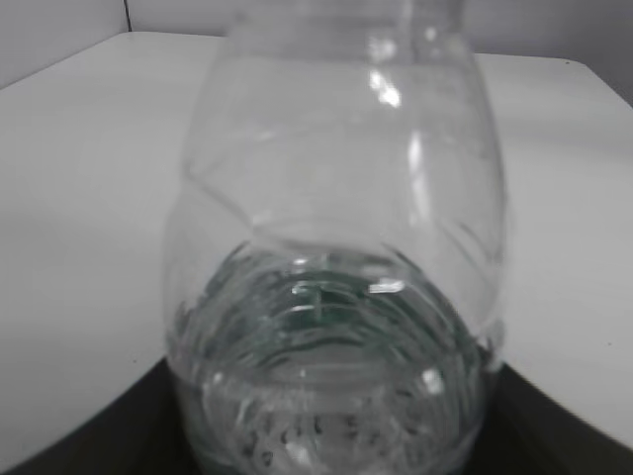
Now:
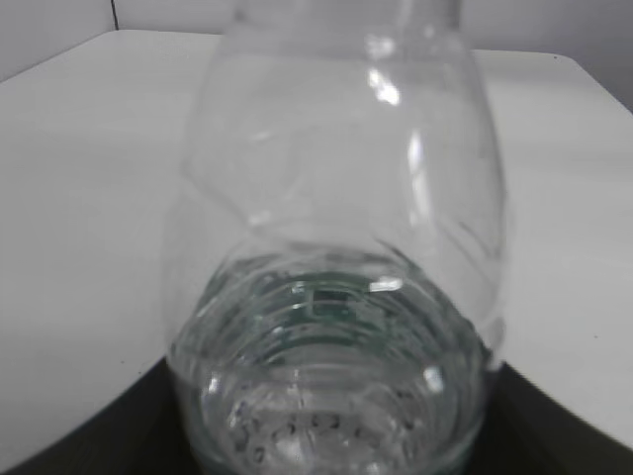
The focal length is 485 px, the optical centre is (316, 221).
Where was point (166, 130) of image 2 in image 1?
[176, 129]
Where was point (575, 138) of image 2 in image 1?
[581, 139]
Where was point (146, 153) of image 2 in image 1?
[156, 152]
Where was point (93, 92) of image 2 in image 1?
[105, 92]
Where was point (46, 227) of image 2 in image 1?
[59, 222]
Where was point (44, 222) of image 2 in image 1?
[56, 217]
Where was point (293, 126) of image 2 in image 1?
[300, 126]
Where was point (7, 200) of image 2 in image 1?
[20, 196]
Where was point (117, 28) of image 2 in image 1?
[130, 29]
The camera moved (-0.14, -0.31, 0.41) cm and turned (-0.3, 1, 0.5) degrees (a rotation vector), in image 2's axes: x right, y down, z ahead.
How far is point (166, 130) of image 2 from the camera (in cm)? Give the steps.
In image 1: (176, 129)
Lens distortion: small
With the camera's turn undone = (176, 129) rotated by (0.3, -1, -0.5) degrees = (166, 127)
Shift in y = 127 - 130 = -3 px, too small to triangulate
Estimated depth ≈ 40.2 cm
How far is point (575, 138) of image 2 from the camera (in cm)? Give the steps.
In image 1: (581, 139)
Lens distortion: small
With the camera's turn undone = (581, 139) rotated by (0.3, -1, -0.5) degrees = (570, 135)
Shift in x = 570 - 575 = -5 px, too small to triangulate
Estimated depth ≈ 41.2 cm
